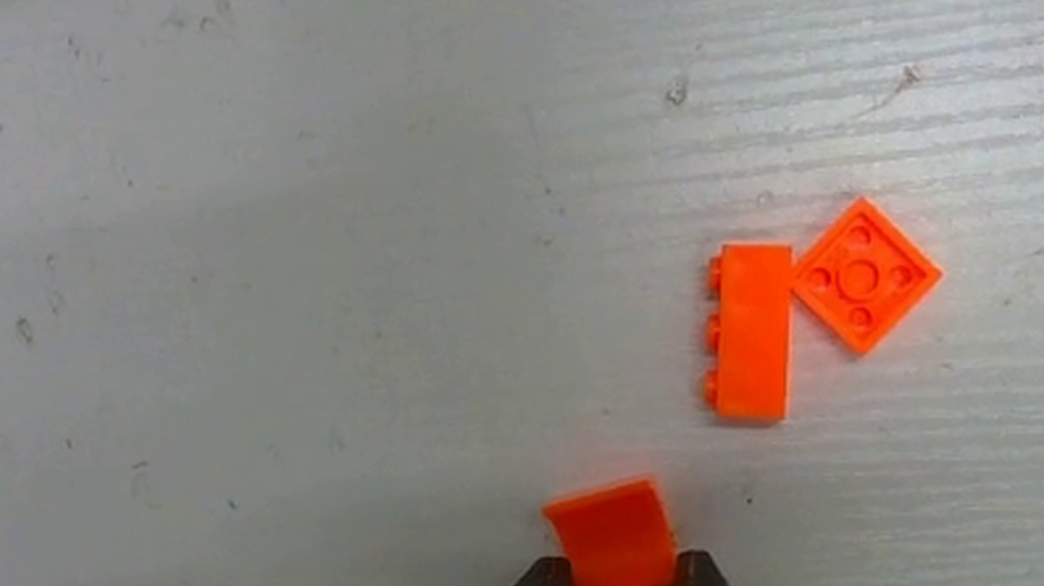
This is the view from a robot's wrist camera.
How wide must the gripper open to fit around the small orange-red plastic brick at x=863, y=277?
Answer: 1.6 cm
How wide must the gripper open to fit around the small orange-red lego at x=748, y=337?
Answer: 1.1 cm
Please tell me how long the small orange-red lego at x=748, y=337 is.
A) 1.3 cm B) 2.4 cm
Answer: B) 2.4 cm
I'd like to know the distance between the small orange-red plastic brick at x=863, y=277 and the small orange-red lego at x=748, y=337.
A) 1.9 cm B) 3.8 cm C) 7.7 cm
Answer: A) 1.9 cm
